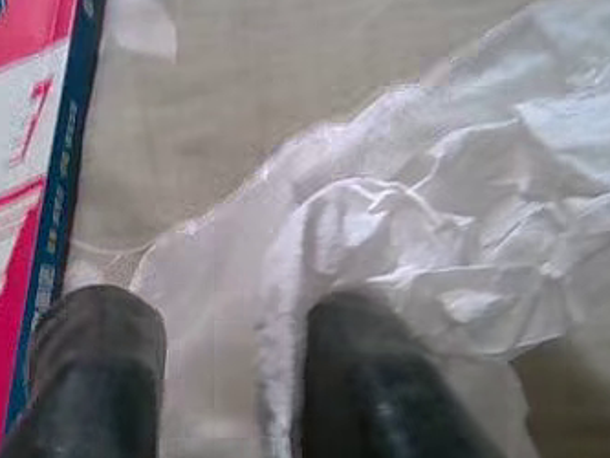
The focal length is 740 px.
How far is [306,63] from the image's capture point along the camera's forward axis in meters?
0.208

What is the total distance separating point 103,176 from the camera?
192mm

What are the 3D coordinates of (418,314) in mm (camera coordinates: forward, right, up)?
(103, 15, -12)

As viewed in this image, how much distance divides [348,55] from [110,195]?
75 mm

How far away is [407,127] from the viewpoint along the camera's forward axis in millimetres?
130

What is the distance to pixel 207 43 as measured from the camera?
21.4 centimetres

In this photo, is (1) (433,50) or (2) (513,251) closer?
(2) (513,251)

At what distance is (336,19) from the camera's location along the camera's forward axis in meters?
0.215

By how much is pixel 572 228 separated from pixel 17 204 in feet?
0.430

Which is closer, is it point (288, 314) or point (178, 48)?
point (288, 314)

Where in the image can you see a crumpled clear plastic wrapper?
(490, 162)

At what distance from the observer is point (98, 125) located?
0.200 meters

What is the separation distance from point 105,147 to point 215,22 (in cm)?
5.1

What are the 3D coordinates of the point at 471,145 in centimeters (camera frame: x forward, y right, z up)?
(12.0, 2.5, 1.3)

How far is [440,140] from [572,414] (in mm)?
72

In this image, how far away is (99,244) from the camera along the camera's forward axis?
18.2cm

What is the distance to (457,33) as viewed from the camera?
209 mm

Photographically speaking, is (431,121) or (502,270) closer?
(502,270)
